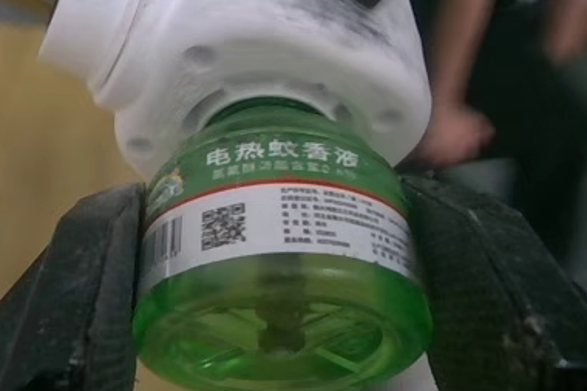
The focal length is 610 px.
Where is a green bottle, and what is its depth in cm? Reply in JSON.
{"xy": [280, 292], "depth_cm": 6.8}
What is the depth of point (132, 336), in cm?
7.8
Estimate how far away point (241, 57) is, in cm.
9.3
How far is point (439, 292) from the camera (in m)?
0.079
